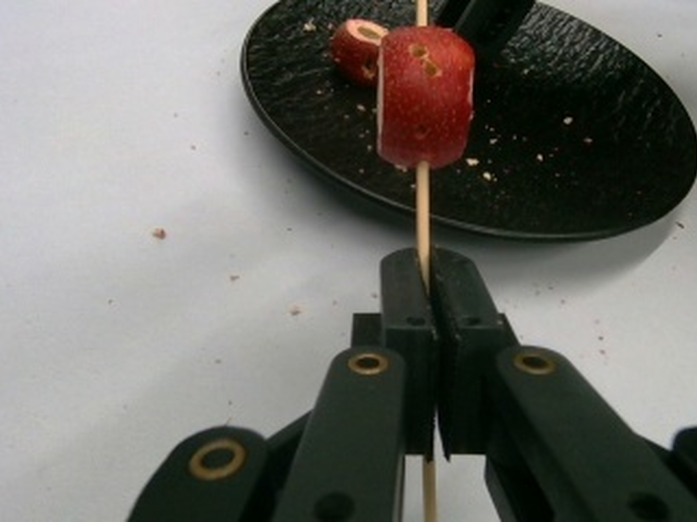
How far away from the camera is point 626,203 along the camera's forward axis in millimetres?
174

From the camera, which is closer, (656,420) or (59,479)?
(59,479)

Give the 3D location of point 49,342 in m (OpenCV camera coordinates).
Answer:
(-0.085, 0.023, 0.139)

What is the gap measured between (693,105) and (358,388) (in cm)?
30.5

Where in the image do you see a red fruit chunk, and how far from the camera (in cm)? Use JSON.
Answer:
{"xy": [425, 98], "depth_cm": 9.5}

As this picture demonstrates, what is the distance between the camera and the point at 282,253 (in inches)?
6.57

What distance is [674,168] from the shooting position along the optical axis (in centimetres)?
18.9

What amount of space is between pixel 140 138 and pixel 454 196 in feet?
0.42

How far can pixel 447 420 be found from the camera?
3.11 inches

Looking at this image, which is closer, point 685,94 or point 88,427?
point 88,427

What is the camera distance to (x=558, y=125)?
0.718 ft

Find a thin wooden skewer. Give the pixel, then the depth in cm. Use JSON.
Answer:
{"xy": [421, 214], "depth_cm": 9.9}

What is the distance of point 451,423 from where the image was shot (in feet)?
0.25

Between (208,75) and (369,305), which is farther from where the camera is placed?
(208,75)

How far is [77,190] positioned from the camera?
177mm

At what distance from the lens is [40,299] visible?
0.15m

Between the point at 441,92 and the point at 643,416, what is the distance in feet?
0.39

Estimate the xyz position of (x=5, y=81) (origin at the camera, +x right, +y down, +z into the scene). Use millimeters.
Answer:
(-149, -78, 213)

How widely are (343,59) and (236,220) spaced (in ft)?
0.30
